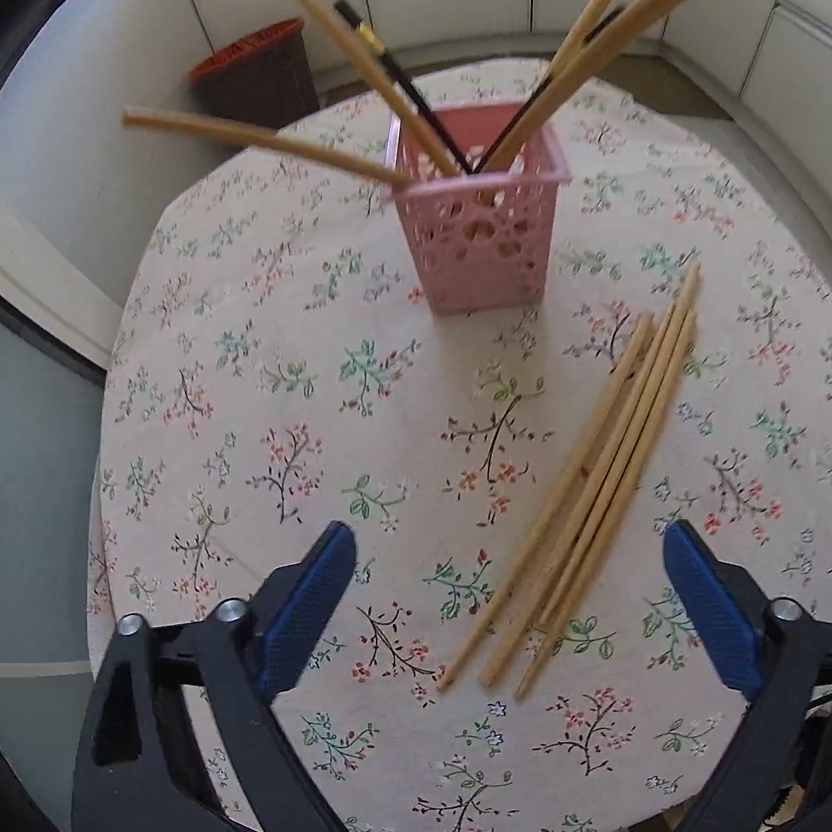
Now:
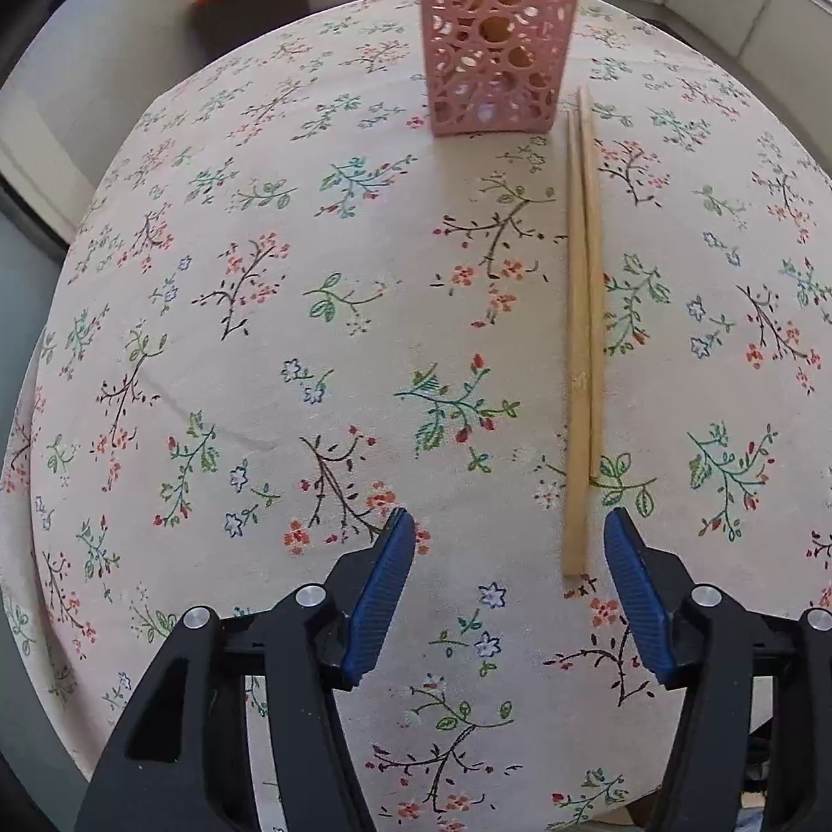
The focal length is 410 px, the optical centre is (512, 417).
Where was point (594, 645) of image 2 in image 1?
[567, 739]
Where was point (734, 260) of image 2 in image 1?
[705, 428]
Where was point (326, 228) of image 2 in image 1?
[350, 425]
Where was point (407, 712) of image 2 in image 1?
[441, 777]
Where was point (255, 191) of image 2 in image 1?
[280, 371]
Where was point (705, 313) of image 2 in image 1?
[670, 493]
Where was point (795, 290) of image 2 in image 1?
[764, 443]
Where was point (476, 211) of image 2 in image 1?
[476, 411]
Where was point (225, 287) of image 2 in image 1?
[273, 474]
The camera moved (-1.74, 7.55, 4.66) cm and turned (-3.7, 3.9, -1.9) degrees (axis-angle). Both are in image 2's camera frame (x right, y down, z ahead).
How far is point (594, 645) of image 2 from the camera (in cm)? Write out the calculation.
In image 1: (567, 739)
Lens distortion: too large to triangulate
Estimated depth ≈ 12.8 cm
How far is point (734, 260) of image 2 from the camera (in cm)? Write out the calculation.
In image 1: (705, 428)
Lens distortion: too large to triangulate
Estimated depth ≈ 17.5 cm
